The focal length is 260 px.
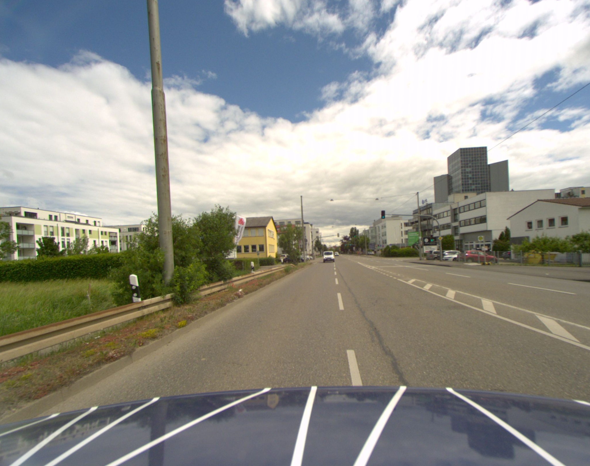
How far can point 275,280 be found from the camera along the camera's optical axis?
14.8 m

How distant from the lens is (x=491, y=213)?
53758mm

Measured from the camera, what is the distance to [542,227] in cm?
3466

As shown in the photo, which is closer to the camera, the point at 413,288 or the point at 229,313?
the point at 229,313

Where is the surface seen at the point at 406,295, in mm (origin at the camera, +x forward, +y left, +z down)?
(9224, -4099, 2300)

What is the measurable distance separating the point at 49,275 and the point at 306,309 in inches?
1656

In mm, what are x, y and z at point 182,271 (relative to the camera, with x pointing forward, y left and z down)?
(7276, 2996, 1064)

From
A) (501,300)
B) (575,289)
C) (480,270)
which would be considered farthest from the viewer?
(480,270)

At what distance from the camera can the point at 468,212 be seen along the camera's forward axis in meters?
61.4

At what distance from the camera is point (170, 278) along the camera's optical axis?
21.9ft

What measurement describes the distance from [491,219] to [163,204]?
65.2 metres

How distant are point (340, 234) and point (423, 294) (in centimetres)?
5760

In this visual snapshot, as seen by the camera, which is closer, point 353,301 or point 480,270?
point 353,301

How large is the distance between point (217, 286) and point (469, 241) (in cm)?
7243

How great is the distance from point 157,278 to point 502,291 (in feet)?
38.3

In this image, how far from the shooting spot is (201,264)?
9.22 meters

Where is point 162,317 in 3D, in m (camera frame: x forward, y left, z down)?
(6.14, 3.02, 1.96)

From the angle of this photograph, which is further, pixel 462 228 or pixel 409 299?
pixel 462 228

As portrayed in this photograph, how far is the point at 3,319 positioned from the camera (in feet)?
36.4

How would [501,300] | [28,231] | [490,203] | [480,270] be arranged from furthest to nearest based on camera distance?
[28,231] > [490,203] > [480,270] > [501,300]

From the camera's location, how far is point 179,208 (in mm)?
7880

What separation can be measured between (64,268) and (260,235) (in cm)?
2996

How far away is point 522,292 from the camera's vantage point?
886cm
